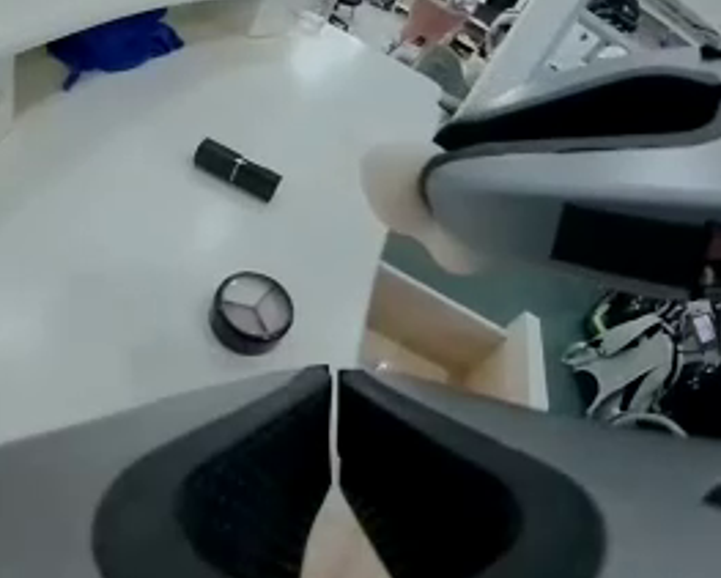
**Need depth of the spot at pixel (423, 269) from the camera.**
1.67 m

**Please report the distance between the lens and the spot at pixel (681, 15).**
2.03 m

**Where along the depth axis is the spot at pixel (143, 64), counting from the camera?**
0.36 m

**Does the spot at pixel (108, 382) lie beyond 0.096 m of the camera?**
yes

